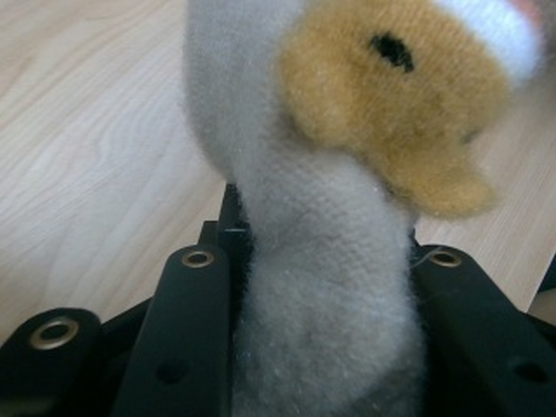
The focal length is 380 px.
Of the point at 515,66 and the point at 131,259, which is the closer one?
the point at 515,66

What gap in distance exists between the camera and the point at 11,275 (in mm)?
193

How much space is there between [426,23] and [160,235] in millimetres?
186

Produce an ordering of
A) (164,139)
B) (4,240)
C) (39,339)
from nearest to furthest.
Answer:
(39,339), (4,240), (164,139)

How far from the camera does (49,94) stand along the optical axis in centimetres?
22.6

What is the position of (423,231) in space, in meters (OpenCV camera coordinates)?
(0.098, 0.016, 0.255)

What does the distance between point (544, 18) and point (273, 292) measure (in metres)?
0.42

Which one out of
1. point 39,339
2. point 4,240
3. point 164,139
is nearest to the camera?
point 39,339

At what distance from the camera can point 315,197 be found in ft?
0.22

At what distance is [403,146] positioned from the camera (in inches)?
2.59

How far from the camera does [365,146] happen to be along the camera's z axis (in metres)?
0.07

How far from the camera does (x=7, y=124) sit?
8.50 inches

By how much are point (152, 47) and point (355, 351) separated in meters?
0.25

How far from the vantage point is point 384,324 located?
0.07 metres

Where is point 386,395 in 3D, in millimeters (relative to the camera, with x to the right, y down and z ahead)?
(19, 33, 66)

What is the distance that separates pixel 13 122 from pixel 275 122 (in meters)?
0.22

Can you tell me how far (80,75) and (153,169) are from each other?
0.08 m

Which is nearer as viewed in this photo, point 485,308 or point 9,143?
point 485,308

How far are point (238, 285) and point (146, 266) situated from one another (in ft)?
0.47

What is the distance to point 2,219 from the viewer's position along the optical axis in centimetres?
20.0

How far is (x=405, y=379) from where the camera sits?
6.7 centimetres

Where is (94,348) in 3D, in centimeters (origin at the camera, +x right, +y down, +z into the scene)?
(-3.0, 2.3, 6.1)

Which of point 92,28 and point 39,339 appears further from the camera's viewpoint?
point 92,28
